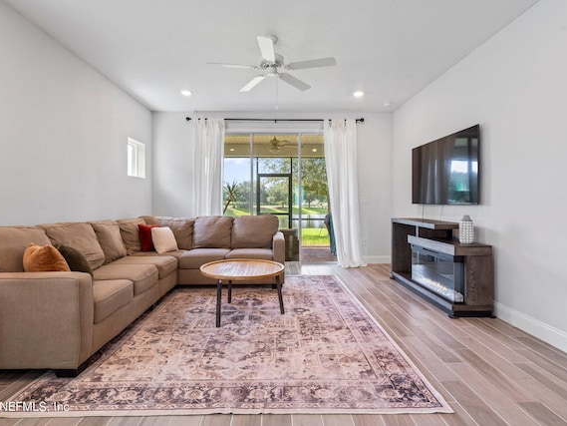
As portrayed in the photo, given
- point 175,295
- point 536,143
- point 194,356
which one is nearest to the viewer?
point 194,356

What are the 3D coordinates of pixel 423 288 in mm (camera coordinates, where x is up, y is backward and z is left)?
(-882, -3545, -1619)

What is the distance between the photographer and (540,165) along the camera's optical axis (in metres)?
2.48

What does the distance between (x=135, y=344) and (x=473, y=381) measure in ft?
7.68

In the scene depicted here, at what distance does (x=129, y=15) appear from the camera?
2.60m

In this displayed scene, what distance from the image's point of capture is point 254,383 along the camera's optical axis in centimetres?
180

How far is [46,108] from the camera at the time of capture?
9.39ft

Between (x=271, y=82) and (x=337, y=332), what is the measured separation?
125 inches

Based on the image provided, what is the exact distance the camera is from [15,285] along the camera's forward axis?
5.81 ft

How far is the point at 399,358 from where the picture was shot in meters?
2.11

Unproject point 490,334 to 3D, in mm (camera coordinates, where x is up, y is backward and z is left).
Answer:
(-1010, -2541, -1718)

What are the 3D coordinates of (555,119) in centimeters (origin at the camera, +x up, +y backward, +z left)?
(72, -235, -208)

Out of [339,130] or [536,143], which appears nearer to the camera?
[536,143]

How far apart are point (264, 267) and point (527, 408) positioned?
2186mm

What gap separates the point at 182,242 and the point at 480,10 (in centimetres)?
417

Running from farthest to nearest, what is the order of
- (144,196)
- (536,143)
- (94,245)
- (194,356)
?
(144,196), (94,245), (536,143), (194,356)

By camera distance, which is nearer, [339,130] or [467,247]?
[467,247]

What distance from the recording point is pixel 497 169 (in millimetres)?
2932

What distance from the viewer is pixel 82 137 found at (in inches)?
134

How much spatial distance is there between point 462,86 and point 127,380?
4.19 m

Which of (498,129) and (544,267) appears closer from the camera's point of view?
(544,267)

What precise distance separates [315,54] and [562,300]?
3129 millimetres

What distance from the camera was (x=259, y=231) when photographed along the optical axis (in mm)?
4439
